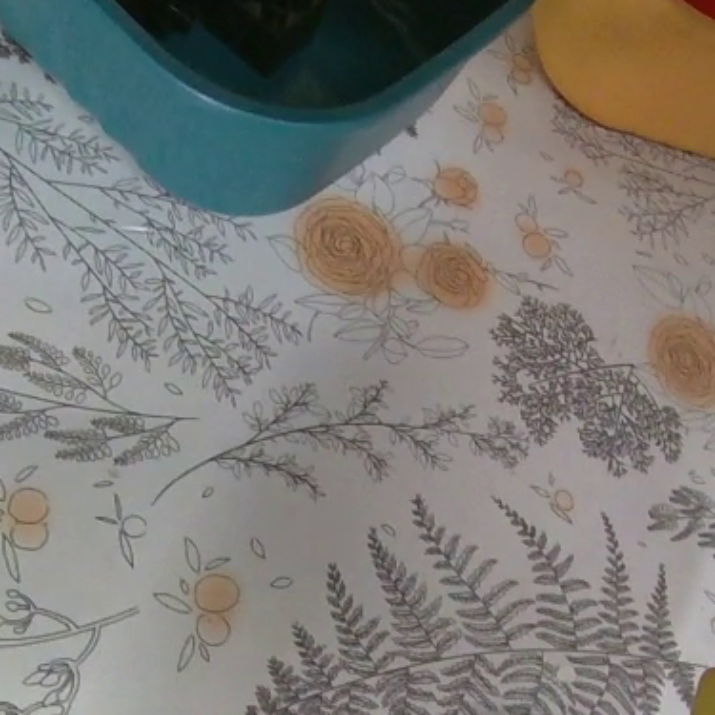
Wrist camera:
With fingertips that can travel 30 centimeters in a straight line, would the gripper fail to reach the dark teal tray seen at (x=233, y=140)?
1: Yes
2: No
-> 2
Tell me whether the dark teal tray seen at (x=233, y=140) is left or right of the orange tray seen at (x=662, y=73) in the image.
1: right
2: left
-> 2
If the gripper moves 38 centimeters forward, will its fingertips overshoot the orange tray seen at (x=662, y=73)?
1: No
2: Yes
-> 2
